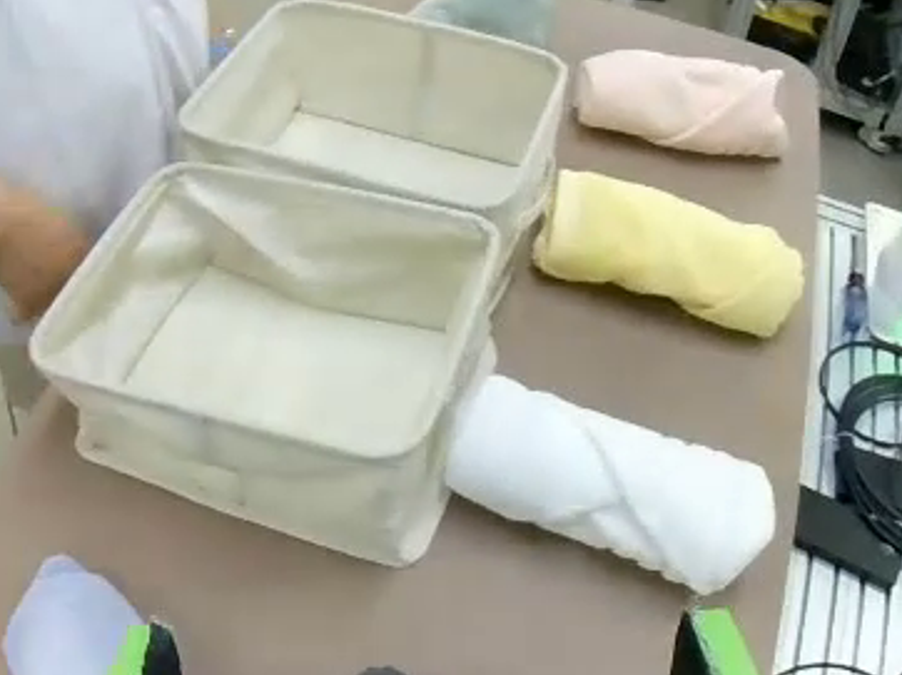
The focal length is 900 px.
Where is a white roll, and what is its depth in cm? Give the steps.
Location: (681, 509)
Endpoints: (458, 426), (765, 544)
Span in pixels = √((765 − 458)² + (544 − 426)²) = 329 px
Physical span ≈ 22.2 cm
Depth = focal length × physical span / span in pixels = 900 × 22.2 / 329 = 60.7 cm
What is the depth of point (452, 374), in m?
0.555
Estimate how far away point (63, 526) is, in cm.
62.8
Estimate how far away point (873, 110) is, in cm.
228.8
